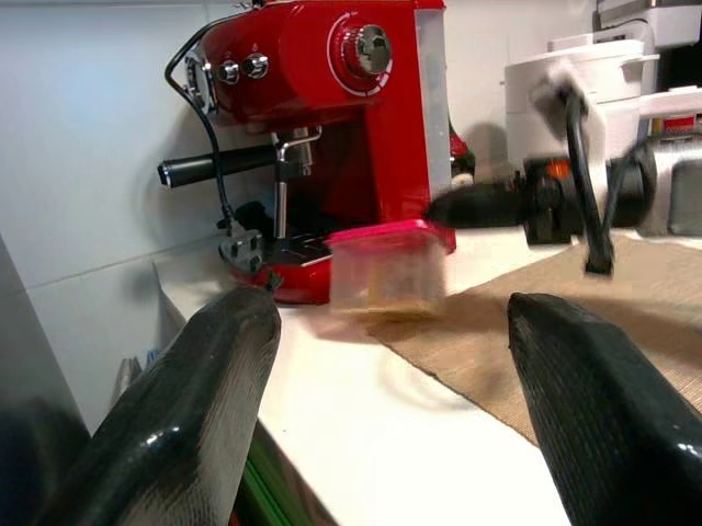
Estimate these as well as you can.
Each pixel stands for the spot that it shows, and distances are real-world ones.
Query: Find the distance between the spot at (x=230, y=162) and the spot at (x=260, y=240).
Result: 92 mm.
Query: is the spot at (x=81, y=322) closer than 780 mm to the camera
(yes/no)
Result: Yes.
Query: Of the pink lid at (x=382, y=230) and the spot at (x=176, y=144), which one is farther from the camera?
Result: The spot at (x=176, y=144).
